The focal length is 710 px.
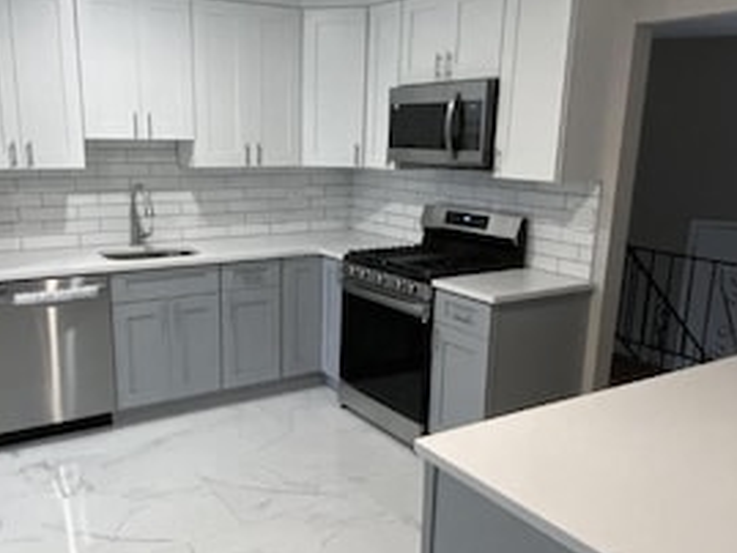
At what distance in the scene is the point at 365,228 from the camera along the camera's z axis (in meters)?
4.91

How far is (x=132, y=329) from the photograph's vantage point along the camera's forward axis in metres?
3.66

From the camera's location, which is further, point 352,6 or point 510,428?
point 352,6

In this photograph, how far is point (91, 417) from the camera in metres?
3.72

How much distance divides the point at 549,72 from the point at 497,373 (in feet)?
4.50

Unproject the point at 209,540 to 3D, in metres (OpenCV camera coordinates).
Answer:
(-0.64, 1.06, 2.77)

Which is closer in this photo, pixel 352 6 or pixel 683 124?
pixel 352 6

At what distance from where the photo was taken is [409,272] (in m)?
3.54

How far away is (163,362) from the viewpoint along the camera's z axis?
12.4 ft

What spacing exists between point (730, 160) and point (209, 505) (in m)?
5.57

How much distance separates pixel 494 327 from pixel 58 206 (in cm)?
249

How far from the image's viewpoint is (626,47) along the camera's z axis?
10.9 feet

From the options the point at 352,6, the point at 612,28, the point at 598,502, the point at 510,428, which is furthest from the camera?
the point at 352,6

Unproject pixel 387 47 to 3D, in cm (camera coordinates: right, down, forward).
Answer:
(9, -127, 405)

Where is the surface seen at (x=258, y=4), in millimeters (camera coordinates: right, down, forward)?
(-653, -1565, 4136)

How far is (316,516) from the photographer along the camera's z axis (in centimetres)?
298

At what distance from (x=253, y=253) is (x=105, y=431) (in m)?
1.27

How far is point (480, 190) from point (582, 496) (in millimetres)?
2871

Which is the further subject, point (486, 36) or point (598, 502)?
point (486, 36)

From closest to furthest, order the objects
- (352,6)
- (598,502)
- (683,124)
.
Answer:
(598,502) < (352,6) < (683,124)

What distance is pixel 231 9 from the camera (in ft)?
13.3

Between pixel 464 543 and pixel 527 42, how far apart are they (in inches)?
98.3

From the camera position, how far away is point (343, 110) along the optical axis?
427 centimetres
